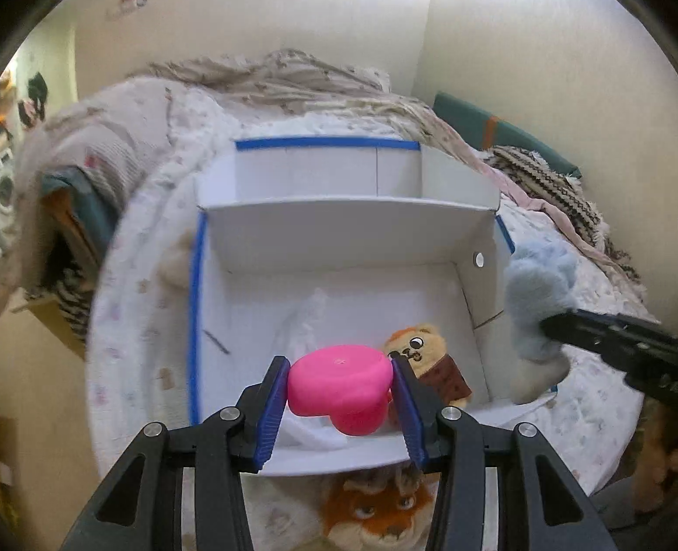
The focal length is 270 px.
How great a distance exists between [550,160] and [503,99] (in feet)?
1.376

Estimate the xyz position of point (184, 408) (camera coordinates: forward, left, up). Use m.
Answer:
(0.240, 0.175, -0.147)

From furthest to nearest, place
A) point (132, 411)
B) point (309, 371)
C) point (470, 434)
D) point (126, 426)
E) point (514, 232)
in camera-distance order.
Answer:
point (514, 232) > point (132, 411) > point (126, 426) > point (309, 371) > point (470, 434)

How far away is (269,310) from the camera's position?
319 mm

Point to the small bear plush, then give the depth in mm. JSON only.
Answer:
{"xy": [435, 361], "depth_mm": 254}

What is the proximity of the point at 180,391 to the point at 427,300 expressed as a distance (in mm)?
337

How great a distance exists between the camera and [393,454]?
16.7 centimetres

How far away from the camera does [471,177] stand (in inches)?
13.31

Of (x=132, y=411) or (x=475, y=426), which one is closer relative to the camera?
(x=475, y=426)

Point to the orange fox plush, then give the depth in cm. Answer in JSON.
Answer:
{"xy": [378, 518], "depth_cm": 15.9}

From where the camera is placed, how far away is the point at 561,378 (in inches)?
4.86

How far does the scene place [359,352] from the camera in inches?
4.72

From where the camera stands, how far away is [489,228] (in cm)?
29.9

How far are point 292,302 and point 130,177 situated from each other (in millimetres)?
397

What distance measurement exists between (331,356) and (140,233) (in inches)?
17.57

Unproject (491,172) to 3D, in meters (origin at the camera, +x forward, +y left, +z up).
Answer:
(0.849, -0.574, 0.400)

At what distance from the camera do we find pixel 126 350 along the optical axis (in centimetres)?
26.1

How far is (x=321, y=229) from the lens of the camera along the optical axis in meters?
0.285

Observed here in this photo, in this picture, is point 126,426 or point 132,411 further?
point 132,411
